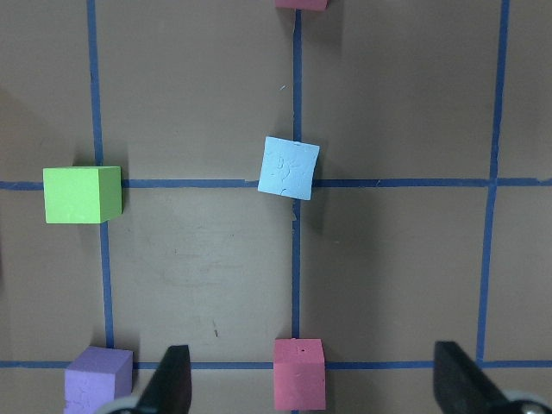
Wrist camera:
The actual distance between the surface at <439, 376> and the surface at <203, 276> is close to 402 mm.
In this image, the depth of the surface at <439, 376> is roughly 140 mm.
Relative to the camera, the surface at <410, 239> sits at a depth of 503 mm.
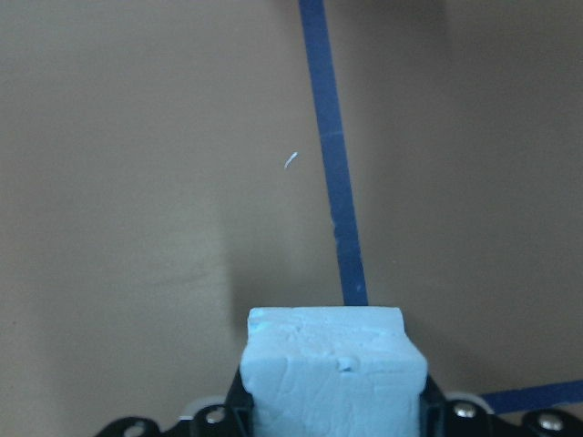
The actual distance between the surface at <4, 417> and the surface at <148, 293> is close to 87 mm.
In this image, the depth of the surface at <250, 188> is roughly 176 mm.
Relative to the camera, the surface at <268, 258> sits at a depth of 178 mm.
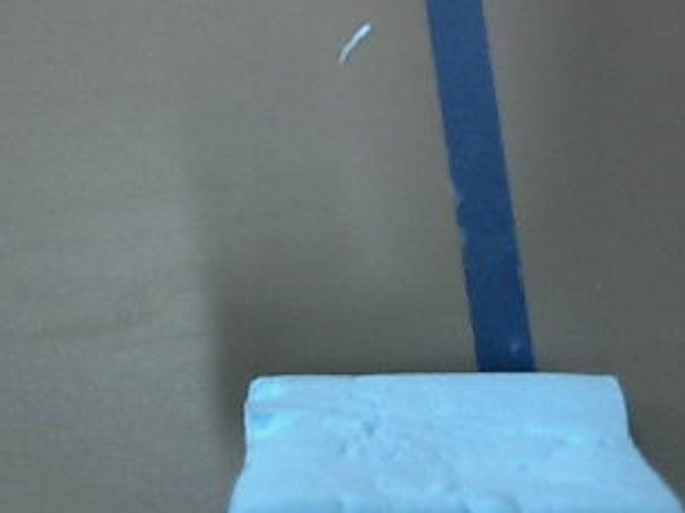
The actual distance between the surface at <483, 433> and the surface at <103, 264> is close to 78 mm.
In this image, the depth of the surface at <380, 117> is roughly 180 mm.
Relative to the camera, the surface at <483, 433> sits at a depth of 144 mm.
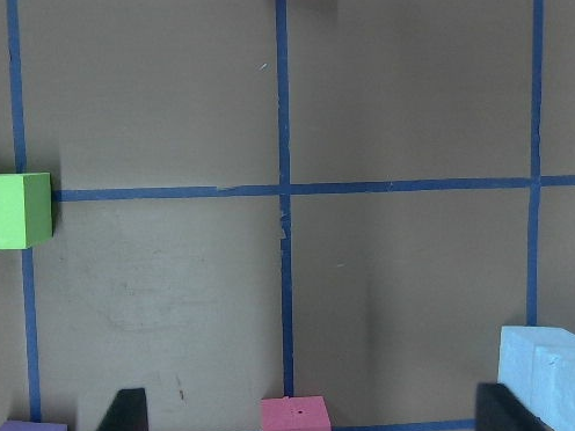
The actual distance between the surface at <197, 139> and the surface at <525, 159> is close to 314 mm.
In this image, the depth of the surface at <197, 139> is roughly 497 mm.
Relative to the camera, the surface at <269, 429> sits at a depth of 478 mm.
